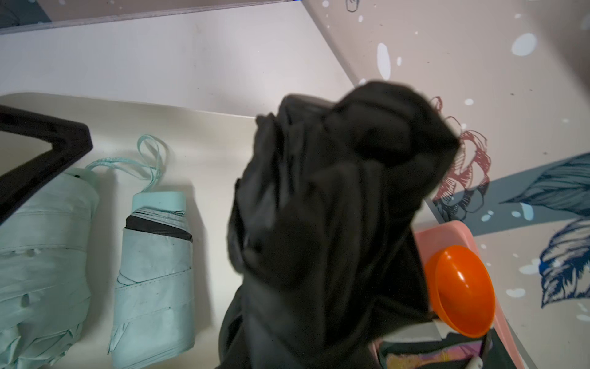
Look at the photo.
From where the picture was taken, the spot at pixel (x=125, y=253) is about 8.1in away.
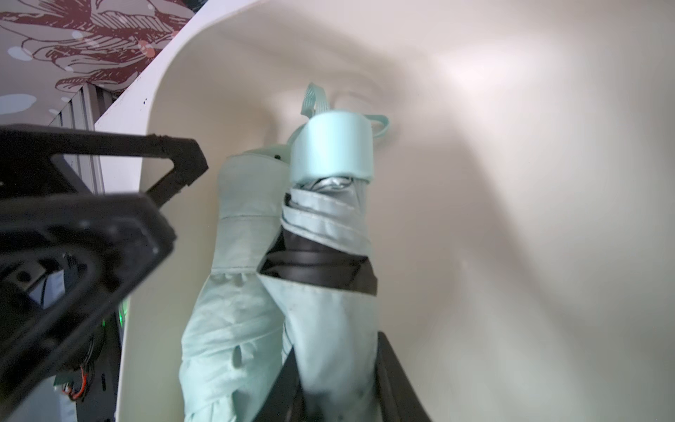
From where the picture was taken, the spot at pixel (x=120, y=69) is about 13.9in away.
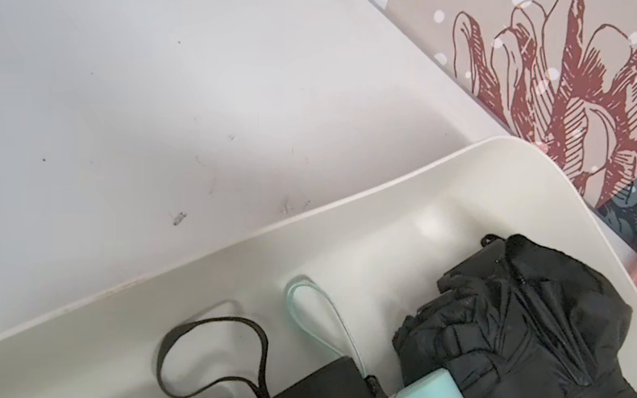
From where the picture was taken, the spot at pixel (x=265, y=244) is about 8.5in away.
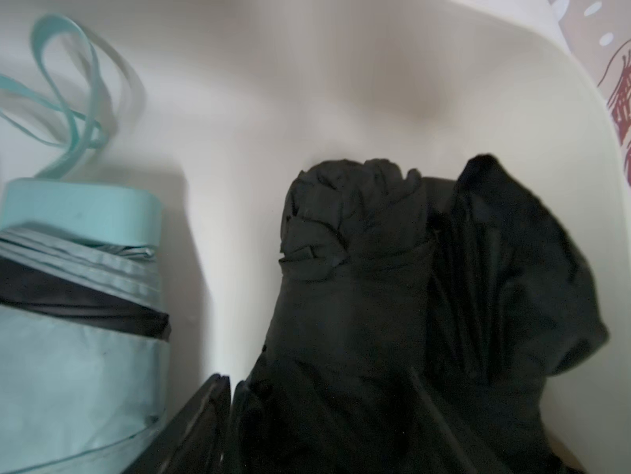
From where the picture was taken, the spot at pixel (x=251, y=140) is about 6.0in away.
